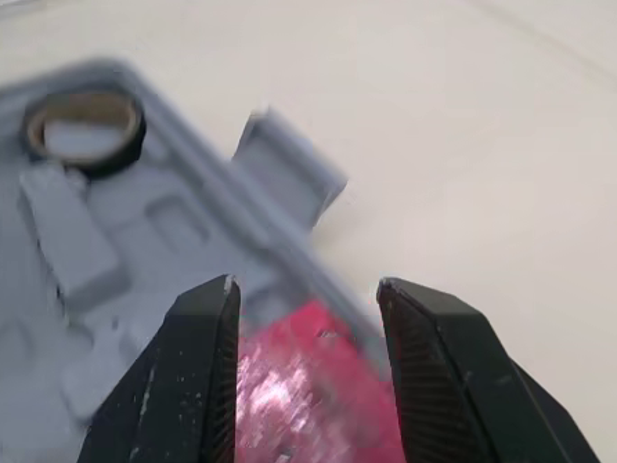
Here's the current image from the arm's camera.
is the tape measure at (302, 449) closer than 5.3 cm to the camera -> Nope.
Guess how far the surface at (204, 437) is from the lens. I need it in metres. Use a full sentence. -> The surface at (204, 437) appears at a camera distance of 0.059 m.
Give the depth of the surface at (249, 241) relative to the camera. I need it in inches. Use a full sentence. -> Looking through the camera, the surface at (249, 241) is about 6.4 in away.
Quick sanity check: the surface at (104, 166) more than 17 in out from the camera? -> Nope.
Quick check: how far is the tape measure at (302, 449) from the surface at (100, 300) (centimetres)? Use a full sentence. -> From the tape measure at (302, 449) to the surface at (100, 300) it is 7.0 cm.
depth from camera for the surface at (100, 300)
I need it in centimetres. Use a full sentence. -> Relative to the camera, the surface at (100, 300) sits at a depth of 14.5 cm.
